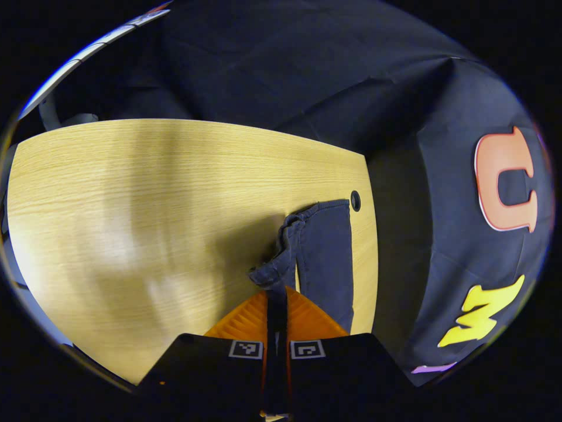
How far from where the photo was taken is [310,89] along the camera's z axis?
45.4cm

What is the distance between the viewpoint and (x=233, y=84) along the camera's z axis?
0.46 meters

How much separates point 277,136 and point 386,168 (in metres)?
0.35

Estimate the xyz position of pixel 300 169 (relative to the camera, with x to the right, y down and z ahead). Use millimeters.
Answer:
(33, -80, 308)

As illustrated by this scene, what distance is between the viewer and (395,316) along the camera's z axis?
18.00 inches

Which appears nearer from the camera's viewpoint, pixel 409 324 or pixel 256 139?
pixel 256 139

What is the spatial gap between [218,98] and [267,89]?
18.1cm

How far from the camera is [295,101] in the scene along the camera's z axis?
0.51m

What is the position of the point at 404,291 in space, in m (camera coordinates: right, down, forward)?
(0.384, 0.278, 0.437)

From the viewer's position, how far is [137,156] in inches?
5.76

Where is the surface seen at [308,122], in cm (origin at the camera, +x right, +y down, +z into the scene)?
(9.8, -36.3, 60.2)

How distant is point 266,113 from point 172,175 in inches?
20.71

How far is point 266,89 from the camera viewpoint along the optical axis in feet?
1.55

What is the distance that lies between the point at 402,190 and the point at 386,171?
79 millimetres

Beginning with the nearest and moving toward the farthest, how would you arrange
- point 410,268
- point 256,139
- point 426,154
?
point 256,139 → point 426,154 → point 410,268

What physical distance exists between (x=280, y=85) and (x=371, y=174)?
41.5cm

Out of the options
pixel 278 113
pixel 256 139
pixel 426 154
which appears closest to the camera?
pixel 256 139

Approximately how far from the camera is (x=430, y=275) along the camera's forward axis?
371 millimetres

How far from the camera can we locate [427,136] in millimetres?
333

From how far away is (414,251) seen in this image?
41.5cm

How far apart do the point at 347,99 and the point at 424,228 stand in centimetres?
48.6

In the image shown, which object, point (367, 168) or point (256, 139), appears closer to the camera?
point (256, 139)
